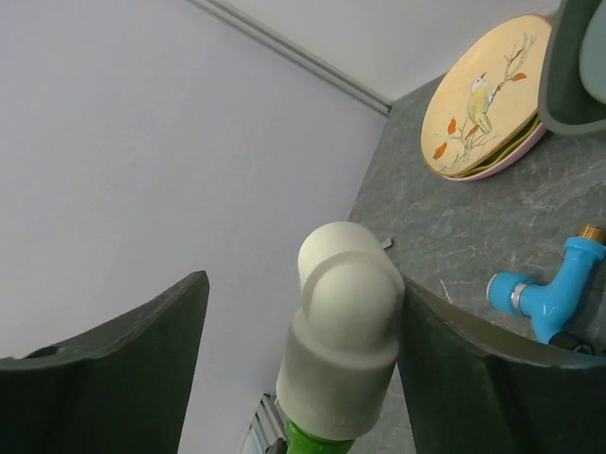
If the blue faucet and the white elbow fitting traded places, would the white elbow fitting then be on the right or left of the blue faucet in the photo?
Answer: right
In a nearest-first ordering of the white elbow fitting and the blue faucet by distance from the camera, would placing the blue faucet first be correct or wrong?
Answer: wrong
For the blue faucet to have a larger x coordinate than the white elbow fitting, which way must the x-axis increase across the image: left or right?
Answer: right
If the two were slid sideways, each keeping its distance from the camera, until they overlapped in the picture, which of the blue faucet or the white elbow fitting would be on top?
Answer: the white elbow fitting
